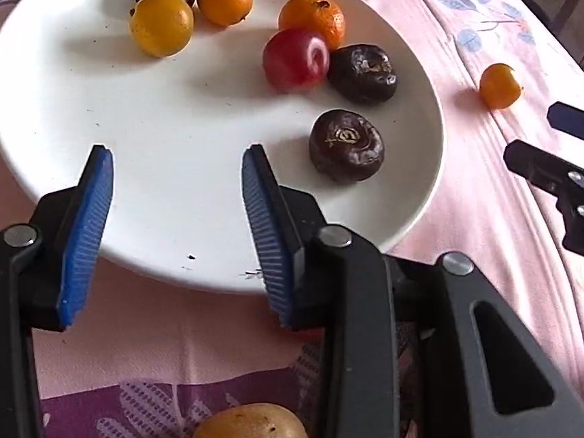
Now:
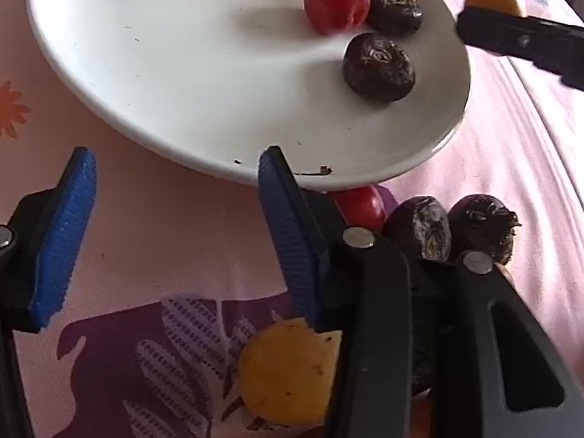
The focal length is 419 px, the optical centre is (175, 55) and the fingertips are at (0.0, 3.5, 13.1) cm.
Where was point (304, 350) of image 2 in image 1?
out of view
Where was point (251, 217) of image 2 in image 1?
[204, 312]
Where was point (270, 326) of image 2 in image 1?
[219, 413]
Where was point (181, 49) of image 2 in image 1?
[143, 133]
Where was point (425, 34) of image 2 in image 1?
[399, 100]
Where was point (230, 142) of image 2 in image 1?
[187, 236]
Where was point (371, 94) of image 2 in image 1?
[337, 176]
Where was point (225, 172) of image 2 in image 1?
[178, 280]
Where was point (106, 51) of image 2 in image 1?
[67, 138]
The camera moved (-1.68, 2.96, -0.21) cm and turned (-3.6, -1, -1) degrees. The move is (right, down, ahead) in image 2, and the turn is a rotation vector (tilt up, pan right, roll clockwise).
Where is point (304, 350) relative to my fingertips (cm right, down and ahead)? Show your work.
Same point in image 1: out of view, so can't triangulate
Depth by eye ≈ 10.2 cm
Right of the camera ≈ 4.0 cm
Down from the camera ≈ 9.2 cm
Offset = (right, down, depth) - fingertips = (4.0, 9.2, 10.2) - (0.0, 3.5, 13.1) = (4.0, 5.7, -2.9) cm
If I closed now, would that point be between the fingertips? no
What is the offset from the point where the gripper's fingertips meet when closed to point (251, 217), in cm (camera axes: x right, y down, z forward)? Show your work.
Same point in image 1: (204, 312)
Lens distortion: too large to triangulate
Depth by eye ≈ 16.3 cm
Right of the camera ≈ 3.2 cm
Down from the camera ≈ 6.7 cm
Offset = (right, down, depth) - fingertips = (3.2, 6.7, 16.3) - (0.0, 3.5, 13.1) = (3.2, 3.2, 3.2) cm
If I closed now, would that point be between the fingertips? no
